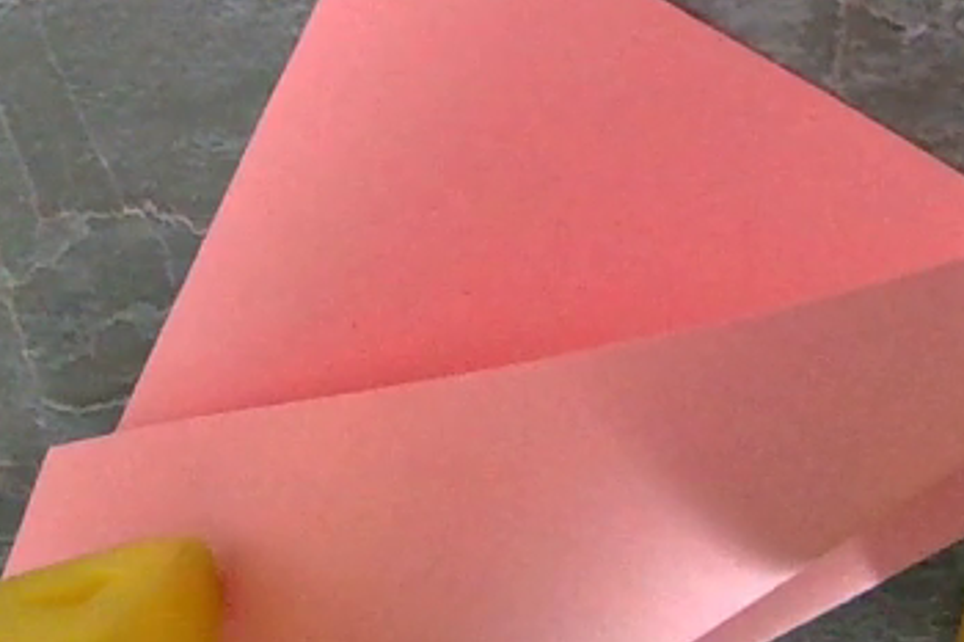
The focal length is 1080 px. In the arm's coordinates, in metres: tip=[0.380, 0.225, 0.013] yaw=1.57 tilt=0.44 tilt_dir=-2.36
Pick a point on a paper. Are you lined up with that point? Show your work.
Paper: at (582, 354)
Spot straight below the gripper: (612, 591)
Offset right in the picture ≈ -0.001 m
Offset up in the picture ≈ 0.023 m
Picture right, in the arm's axes = (cos(yaw), sin(yaw)) = (cos(1.57), sin(1.57)) = (0.001, 1.000)
Picture up, in the arm's axes = (-sin(yaw), cos(yaw)) = (-1.000, 0.001)
Move = offset right × picture right + offset up × picture up = -0.001 × (0.001, 1.000) + 0.023 × (-1.000, 0.001) = (-0.023, -0.001) m
Goal = tip + move = (0.380, 0.225) + (-0.023, -0.001) = (0.357, 0.224) m
Distance to move = √((-0.023)² + (-0.001)²) = 0.023 m
Lined up (within 0.02 m)? 0.023 ≥ 0.02, so no
